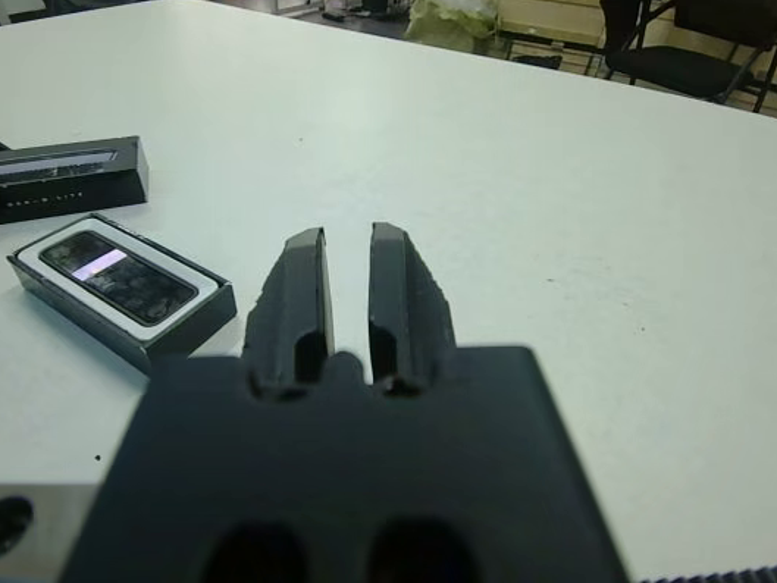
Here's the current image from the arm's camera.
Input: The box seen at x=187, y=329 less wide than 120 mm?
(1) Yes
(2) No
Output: 1
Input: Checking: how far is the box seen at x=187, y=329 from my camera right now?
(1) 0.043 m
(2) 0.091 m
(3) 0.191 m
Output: 3
